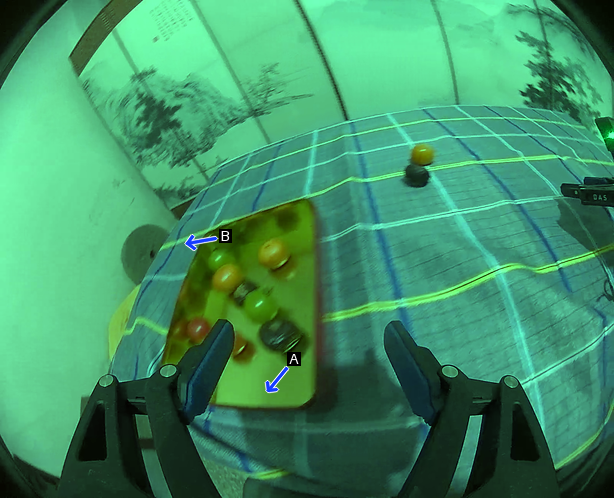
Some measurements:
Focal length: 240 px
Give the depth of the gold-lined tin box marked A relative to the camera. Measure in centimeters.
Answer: 19.9 centimetres
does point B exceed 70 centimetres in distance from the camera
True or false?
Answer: False
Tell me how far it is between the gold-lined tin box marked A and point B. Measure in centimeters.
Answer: 35.7 centimetres
